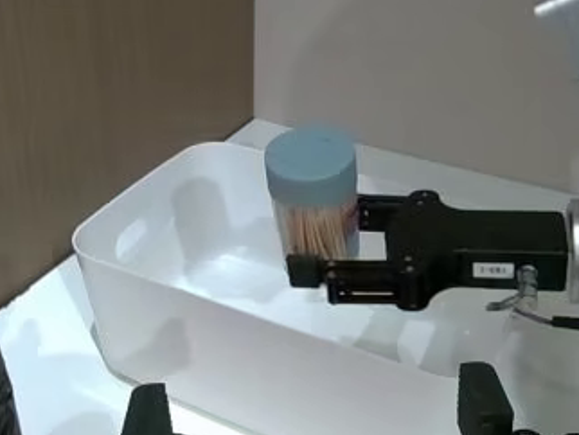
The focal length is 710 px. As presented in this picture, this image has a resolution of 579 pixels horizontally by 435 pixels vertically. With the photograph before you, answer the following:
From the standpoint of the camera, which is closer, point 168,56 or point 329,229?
point 329,229

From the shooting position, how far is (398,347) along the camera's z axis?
23.22 inches

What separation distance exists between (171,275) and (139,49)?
0.225m

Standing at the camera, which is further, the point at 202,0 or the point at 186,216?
the point at 202,0

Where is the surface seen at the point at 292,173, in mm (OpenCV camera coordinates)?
(1, -24, 387)

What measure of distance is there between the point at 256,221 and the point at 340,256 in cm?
24.4

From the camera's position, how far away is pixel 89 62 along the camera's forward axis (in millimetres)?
623

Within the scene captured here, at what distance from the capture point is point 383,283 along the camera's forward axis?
38.3 centimetres

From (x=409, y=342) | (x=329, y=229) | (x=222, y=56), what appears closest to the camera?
(x=329, y=229)

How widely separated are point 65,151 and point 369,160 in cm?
37.5

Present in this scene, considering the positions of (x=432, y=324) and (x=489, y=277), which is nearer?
(x=489, y=277)

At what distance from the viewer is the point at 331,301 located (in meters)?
0.391

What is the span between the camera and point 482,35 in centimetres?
75.3

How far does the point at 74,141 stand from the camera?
2.089ft

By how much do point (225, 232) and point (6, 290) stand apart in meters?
0.199

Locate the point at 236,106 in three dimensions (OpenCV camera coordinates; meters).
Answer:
(-0.068, -0.141, 0.894)

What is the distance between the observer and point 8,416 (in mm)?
345

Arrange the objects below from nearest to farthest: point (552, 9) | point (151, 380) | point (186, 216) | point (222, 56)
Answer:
point (552, 9)
point (151, 380)
point (186, 216)
point (222, 56)

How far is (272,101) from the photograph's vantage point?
0.918 metres

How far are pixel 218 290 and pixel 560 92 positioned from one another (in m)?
0.417

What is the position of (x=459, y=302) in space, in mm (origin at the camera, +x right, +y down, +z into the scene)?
(144, 72, 611)

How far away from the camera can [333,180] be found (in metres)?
0.387

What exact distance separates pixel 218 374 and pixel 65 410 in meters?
0.121
